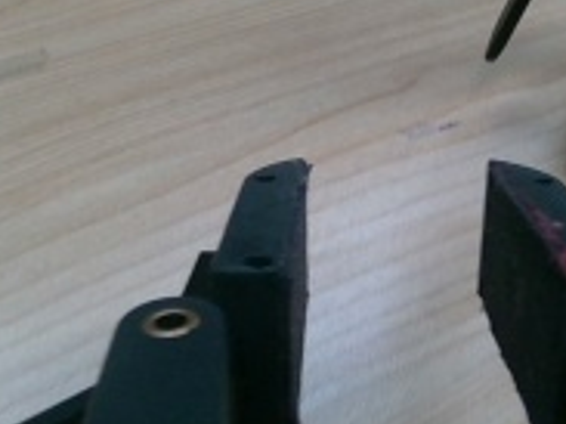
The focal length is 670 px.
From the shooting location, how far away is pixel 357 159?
186 mm

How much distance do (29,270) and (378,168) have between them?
92mm

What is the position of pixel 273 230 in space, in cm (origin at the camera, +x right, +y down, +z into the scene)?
(-0.1, 0.2, 8.5)

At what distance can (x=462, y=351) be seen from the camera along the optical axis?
0.491 ft

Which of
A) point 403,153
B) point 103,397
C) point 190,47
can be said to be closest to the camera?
point 103,397

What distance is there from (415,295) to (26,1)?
6.33 inches

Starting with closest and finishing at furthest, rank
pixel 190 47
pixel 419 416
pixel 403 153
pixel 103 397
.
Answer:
pixel 103 397 → pixel 419 416 → pixel 403 153 → pixel 190 47

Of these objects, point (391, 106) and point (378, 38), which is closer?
point (391, 106)

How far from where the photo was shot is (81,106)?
0.19m

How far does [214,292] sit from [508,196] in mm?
43

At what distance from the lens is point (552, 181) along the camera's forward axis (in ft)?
0.31

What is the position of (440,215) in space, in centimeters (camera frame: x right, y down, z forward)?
(4.2, 0.1, 17.5)

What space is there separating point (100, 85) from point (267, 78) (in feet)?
0.16

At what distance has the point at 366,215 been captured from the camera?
0.570 ft

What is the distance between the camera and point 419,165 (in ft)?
0.61

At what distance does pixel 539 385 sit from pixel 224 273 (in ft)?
0.13

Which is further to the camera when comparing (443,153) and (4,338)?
(443,153)

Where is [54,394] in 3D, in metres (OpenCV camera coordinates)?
(-0.046, 0.037, 0.140)

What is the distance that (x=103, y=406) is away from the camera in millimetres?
60

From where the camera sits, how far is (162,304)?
0.245ft

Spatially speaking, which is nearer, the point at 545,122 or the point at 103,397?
the point at 103,397

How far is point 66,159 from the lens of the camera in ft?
0.59
